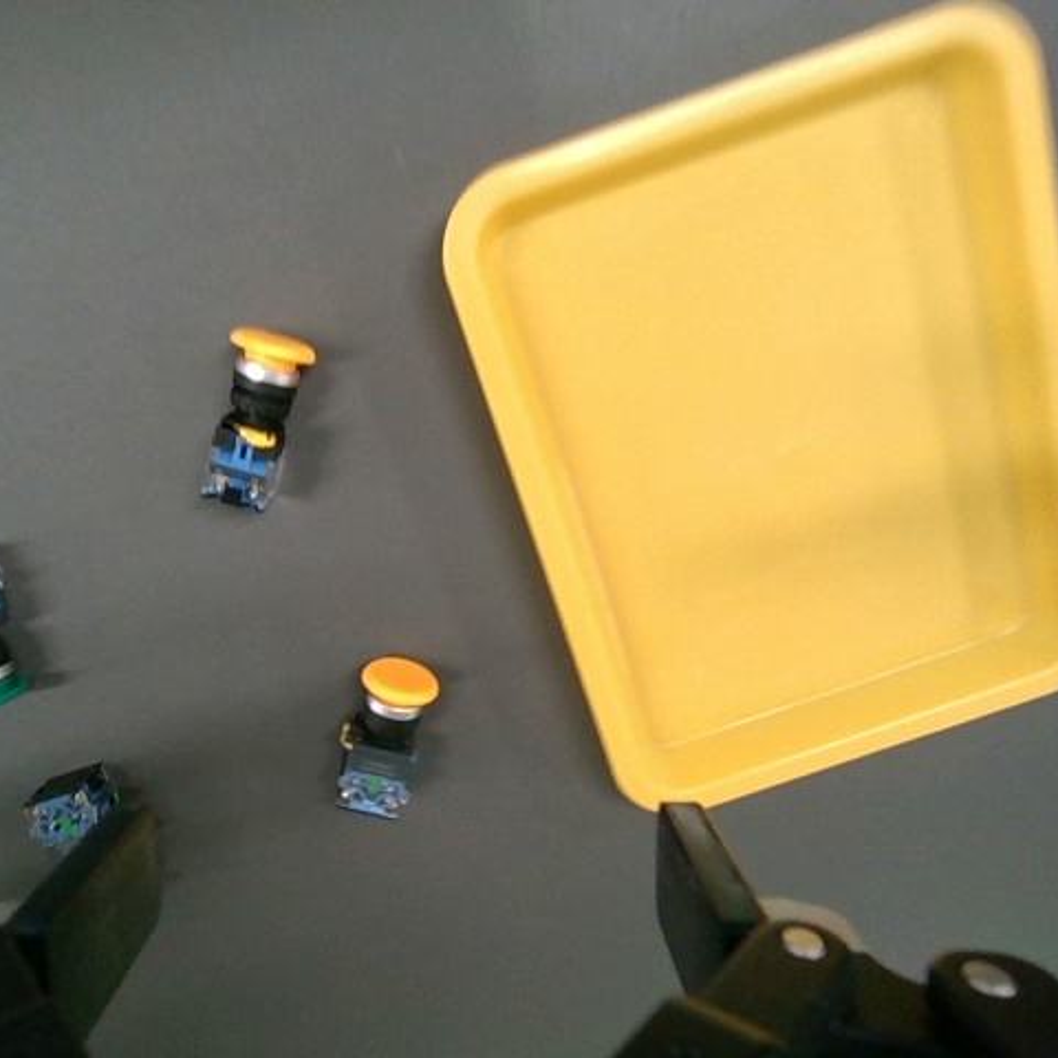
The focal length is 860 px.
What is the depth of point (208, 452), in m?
0.417
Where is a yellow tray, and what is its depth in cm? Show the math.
Position in the image: (792, 417)
Endpoints: (716, 87), (931, 733)
Apparent size = sqrt((931 - 716)^2 + (733 - 87)^2) = 681 px
Real size ≈ 33.4 cm
Depth = focal length * real size / apparent size = 860 * 33.4 / 681 = 42.2 cm
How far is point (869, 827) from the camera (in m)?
0.493
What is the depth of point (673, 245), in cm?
39.6
